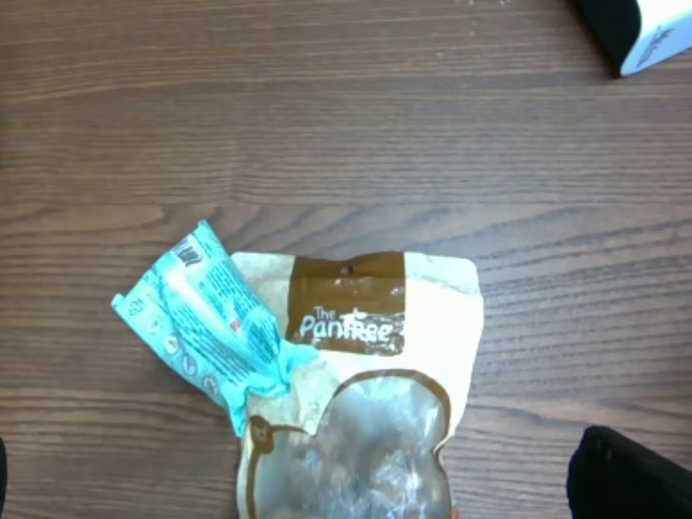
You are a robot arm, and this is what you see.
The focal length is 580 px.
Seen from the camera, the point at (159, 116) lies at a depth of 388 millimetres.
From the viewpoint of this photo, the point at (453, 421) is 345 millimetres away.
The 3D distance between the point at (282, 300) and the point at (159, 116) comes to 158 millimetres.
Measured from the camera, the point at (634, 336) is 373 millimetres away.
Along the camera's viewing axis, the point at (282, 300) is 349 millimetres out.
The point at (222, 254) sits 344 millimetres from the camera.
